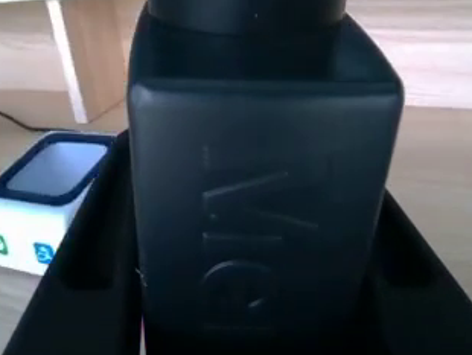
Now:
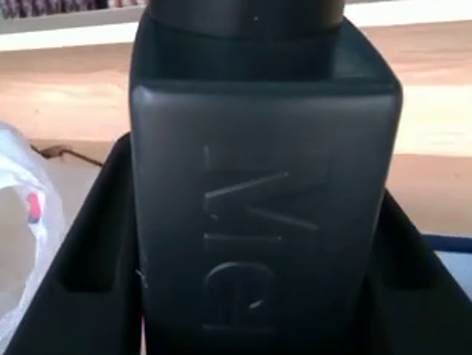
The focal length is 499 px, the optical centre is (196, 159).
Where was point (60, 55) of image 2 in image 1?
out of view
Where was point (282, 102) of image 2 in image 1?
on the gripper
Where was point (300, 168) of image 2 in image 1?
on the gripper
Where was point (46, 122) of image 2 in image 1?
out of view
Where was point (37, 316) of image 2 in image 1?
on the gripper
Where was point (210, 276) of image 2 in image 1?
on the gripper
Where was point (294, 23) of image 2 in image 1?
on the gripper
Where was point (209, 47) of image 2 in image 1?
on the gripper
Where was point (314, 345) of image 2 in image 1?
on the gripper
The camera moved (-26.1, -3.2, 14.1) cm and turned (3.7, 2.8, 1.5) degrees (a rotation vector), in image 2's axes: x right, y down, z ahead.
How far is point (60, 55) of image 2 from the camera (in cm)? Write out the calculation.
Match in image 1: out of view, so can't triangulate
Estimated depth ≈ 65.7 cm
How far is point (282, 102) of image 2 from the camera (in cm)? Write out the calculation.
Match in image 1: it moves with the camera, so can't triangulate
Estimated depth ≈ 6.2 cm
